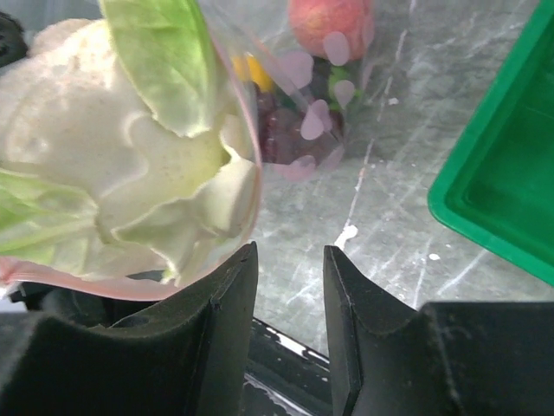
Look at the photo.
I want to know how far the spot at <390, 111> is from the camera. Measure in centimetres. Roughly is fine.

Its depth is about 33 cm.

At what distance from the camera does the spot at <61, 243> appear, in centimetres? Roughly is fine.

Its depth is about 13 cm.

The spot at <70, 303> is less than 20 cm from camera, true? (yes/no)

No

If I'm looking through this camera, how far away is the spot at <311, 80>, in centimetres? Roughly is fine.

The spot at <311, 80> sits about 30 cm away.

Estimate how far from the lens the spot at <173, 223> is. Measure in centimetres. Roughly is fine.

That's 14 cm.

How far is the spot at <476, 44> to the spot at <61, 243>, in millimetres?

About 321 mm, straight-line.

